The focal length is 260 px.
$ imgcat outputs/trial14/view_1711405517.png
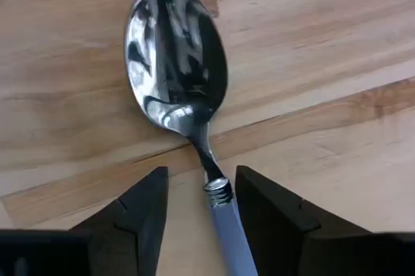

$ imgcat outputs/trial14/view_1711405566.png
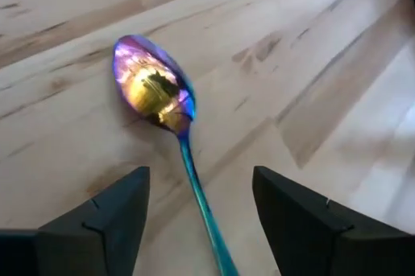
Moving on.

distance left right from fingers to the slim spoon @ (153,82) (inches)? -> Left 0.9 inches.
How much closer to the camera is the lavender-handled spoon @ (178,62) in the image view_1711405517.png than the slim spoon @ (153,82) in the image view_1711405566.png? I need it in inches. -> 1.1 inches.
